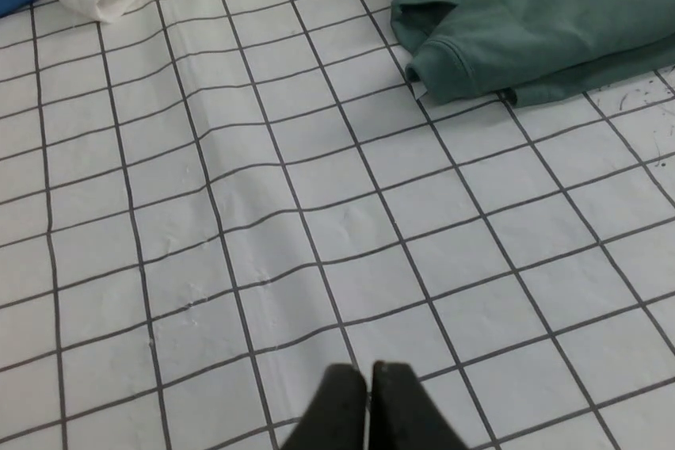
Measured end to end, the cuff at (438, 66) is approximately 4.2 centimeters.
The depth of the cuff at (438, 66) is 42.0 centimeters.
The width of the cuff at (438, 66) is 2.7 centimeters.
